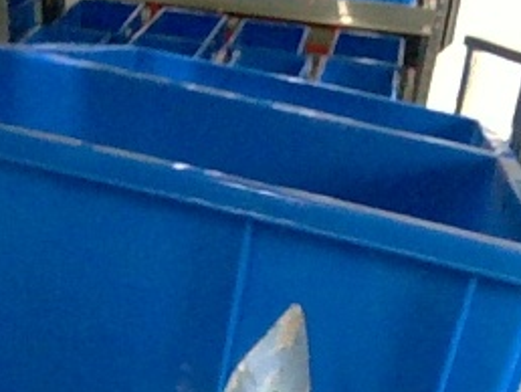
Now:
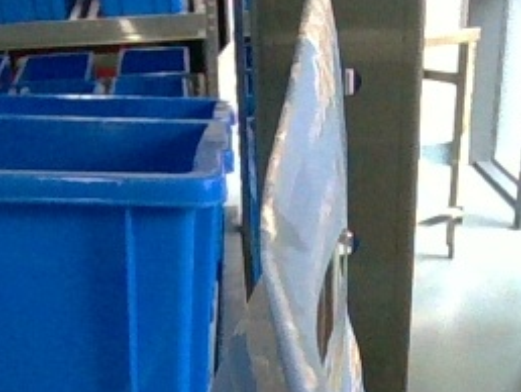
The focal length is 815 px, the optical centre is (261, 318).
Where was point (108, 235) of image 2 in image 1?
[436, 301]
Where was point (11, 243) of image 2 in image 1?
[326, 284]
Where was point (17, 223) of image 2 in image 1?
[340, 264]
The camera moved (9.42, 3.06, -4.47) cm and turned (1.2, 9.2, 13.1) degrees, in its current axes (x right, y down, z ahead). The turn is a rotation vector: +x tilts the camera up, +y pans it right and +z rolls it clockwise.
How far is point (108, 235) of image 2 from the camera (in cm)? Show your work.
Same point in image 1: (436, 301)
Lens distortion: small
With the camera's turn undone = (436, 301) rotated by (-1.2, -9.2, -13.1) degrees = (297, 294)
Parallax in x = 297 - 108 = 189 px
Pixels from centre = 297 - 261 = 36 px
Depth = (focal length · move right - pixels from centre · move ahead) / parallax = (815 · 9.42 - 36 · (-4.47)) / 189 = (7677.3 - (-160.92)) / 189 = 7838.22 / 189 = 41.5 cm
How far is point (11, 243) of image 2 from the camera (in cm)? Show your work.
Same point in image 1: (326, 284)
Lens distortion: small
With the camera's turn undone = (326, 284) rotated by (-1.2, -9.2, -13.1) degrees = (189, 302)
Parallax in x = 189 - 11 = 178 px
Pixels from centre = 189 - 261 = -72 px
Depth = (focal length · move right - pixels from centre · move ahead) / parallax = (815 · 9.42 - (-72) · (-4.47)) / 178 = (7677.3 - 321.84) / 178 = 7355.46 / 178 = 41.3 cm
